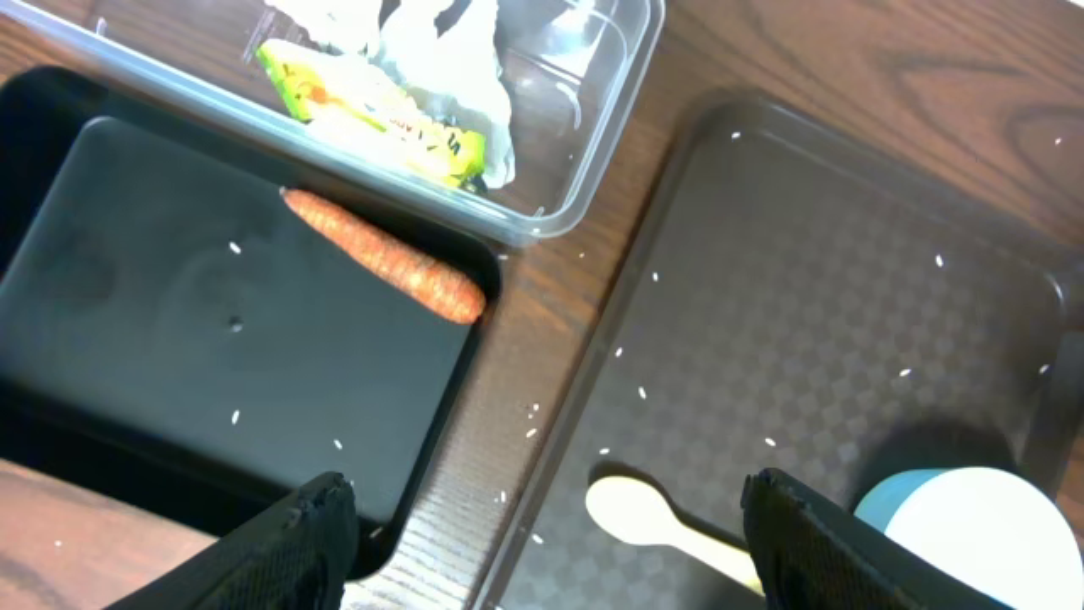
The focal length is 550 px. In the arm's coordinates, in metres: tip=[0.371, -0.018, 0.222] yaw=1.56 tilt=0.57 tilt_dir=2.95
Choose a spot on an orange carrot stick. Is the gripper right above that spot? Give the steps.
Orange carrot stick: at (437, 287)
Spot straight below the gripper: (498, 402)
Error right in the image: about -0.035 m
Error up in the image: about 0.064 m
Image right, in the arm's axes = (cos(yaw), sin(yaw)) = (cos(1.56), sin(1.56)) = (0.011, 1.000)
Image up, in the arm's axes = (-sin(yaw), cos(yaw)) = (-1.000, 0.011)
Move = error right * image right + error up * image up = -0.035 * (0.011, 1.000) + 0.064 * (-1.000, 0.011) = (-0.064, -0.034) m
Goal = tip + move = (0.371, -0.018) + (-0.064, -0.034) = (0.307, -0.052) m
Length of the move = sqrt((-0.064)^2 + (-0.034)^2) = 0.072 m
Lined up (within 0.02 m)? 0.072 >= 0.02, so no
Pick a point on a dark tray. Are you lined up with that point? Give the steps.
Dark tray: at (166, 331)
Spot straight below the gripper: (498, 402)
Error right in the image: about -0.188 m
Error up in the image: about 0.038 m
Image right, in the arm's axes = (cos(yaw), sin(yaw)) = (cos(1.56), sin(1.56)) = (0.011, 1.000)
Image up, in the arm's axes = (-sin(yaw), cos(yaw)) = (-1.000, 0.011)
Move = error right * image right + error up * image up = -0.188 * (0.011, 1.000) + 0.038 * (-1.000, 0.011) = (-0.040, -0.188) m
Goal = tip + move = (0.371, -0.018) + (-0.040, -0.188) = (0.331, -0.206) m
Length of the move = sqrt((-0.040)^2 + (-0.188)^2) = 0.192 m
Lined up (within 0.02 m)? 0.192 >= 0.02, so no
